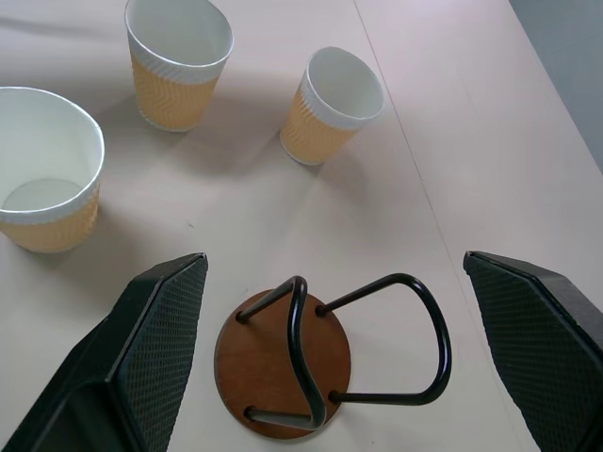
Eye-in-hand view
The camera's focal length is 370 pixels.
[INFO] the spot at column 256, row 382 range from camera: 10 in
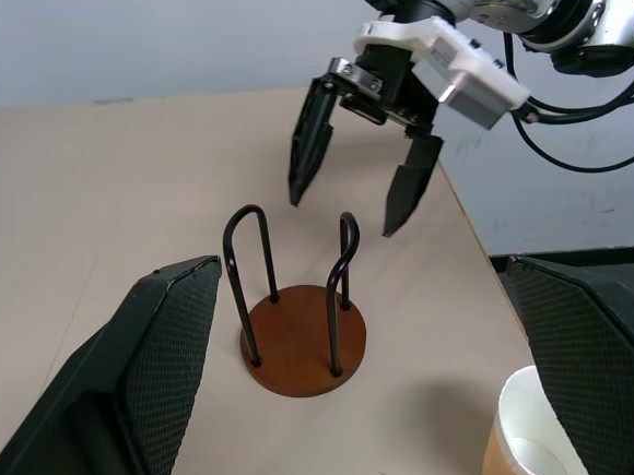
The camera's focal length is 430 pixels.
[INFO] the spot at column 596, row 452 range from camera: 3 in
